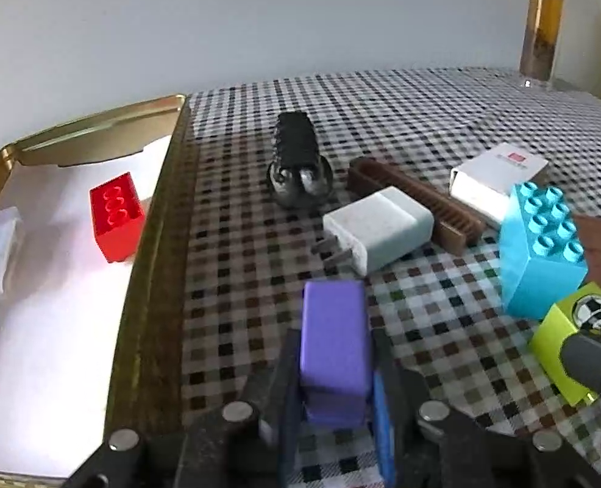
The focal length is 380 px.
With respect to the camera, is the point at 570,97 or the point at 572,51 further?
the point at 572,51

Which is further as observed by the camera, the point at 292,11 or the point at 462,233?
the point at 292,11

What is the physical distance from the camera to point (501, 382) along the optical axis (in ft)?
0.420

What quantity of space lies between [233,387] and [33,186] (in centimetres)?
25.8

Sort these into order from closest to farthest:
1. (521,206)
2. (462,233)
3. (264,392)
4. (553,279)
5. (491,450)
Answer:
(491,450) → (264,392) → (553,279) → (521,206) → (462,233)

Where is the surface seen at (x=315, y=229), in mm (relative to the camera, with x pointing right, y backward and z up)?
(8, -211, 8)

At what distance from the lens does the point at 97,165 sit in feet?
0.933

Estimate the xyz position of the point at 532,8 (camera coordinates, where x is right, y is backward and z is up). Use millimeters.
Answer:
(317, -369, 337)

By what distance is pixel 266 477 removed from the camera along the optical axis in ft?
0.215

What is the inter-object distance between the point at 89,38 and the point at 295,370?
47.0 cm

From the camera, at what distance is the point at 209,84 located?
1.438ft

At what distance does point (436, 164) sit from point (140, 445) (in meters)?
0.258

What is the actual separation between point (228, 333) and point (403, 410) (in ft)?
0.333

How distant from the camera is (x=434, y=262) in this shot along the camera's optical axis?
184mm

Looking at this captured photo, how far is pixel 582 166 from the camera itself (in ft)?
0.848

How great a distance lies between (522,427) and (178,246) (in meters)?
0.176

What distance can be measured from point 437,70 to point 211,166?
0.374m

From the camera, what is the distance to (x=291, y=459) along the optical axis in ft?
0.247

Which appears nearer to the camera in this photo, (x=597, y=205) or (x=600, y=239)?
(x=600, y=239)

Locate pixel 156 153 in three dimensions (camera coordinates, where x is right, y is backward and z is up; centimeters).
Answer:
(-12.1, -28.7, 7.5)

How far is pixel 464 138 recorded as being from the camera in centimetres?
29.0

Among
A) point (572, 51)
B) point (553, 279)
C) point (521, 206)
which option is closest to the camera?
point (553, 279)

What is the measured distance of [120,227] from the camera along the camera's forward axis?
0.585ft
